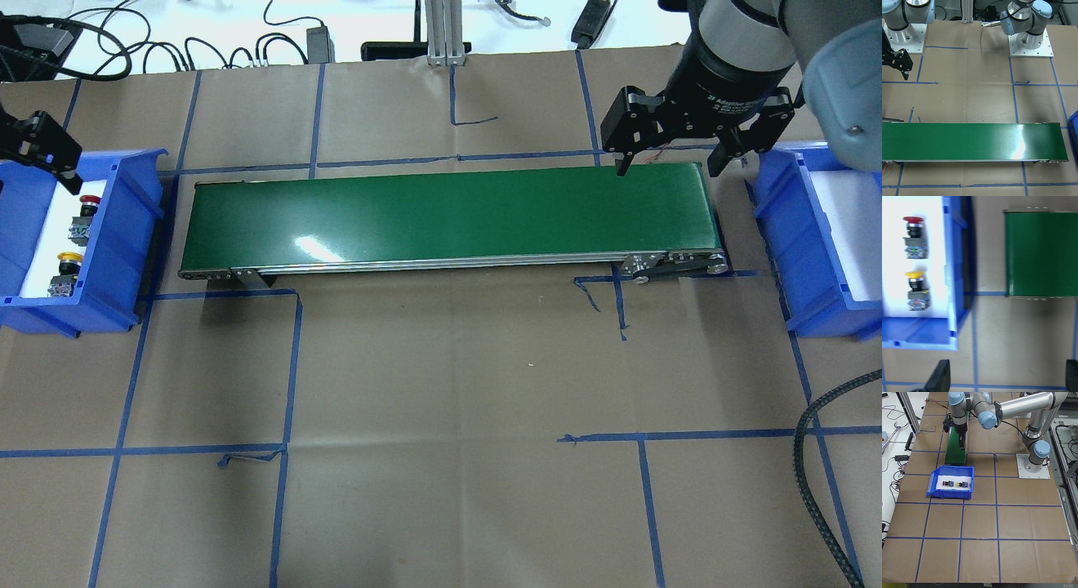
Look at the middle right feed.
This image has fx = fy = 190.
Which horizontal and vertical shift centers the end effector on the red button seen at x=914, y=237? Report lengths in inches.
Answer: 6.7 in to the left, then 5.7 in up
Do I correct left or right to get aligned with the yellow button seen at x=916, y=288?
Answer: left
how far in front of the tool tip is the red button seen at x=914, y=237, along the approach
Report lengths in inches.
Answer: 8.7 in
